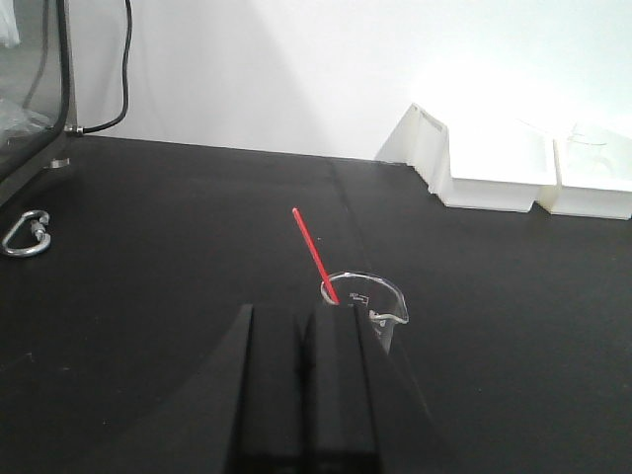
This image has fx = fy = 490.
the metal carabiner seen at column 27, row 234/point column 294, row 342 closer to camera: point column 294, row 342
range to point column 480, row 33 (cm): 81.7
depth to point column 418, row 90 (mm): 848
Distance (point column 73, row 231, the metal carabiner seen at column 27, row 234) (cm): 4.2
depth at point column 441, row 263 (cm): 54.9
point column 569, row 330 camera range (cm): 45.4
